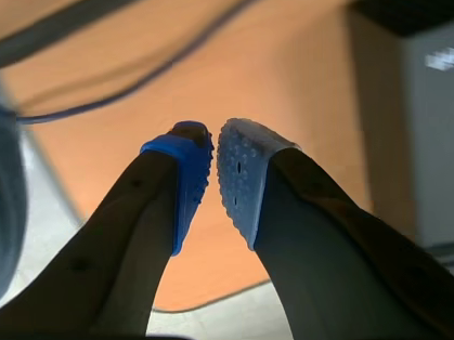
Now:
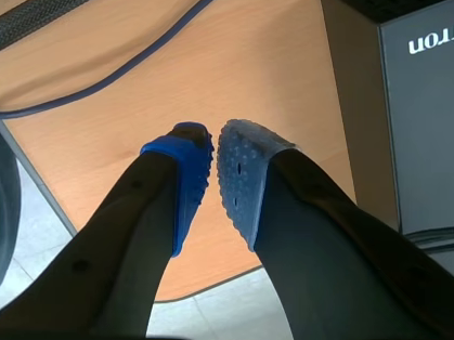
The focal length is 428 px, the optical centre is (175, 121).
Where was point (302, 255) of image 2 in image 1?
on the gripper
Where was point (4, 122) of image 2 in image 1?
[28, 128]
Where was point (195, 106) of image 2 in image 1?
[216, 116]
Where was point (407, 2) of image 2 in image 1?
[432, 19]
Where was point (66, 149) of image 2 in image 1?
[88, 156]
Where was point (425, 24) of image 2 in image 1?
[446, 39]
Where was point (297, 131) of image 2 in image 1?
[319, 142]
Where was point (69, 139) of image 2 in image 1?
[91, 145]
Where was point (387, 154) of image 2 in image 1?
[408, 167]
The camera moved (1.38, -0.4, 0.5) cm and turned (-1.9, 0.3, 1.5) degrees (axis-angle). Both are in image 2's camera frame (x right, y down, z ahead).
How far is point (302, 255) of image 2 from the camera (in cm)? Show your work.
In image 1: it moves with the camera, so can't triangulate
Depth ≈ 8.7 cm
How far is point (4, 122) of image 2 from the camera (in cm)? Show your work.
In image 1: (28, 128)
Lens distortion: small
With the camera's turn undone = (28, 128) rotated by (1.9, -0.3, -1.5) degrees = (26, 118)
Shift in x = 26 - 4 = 22 px
Pixels from centre = 26 - 175 = -149 px
Depth = (focal length · move right - pixels from centre · move ahead) / shift = (428 · 1.38 - (-149) · 0.5) / 22 = (590.64 - (-74.5)) / 22 = 665.14 / 22 = 30.2 cm
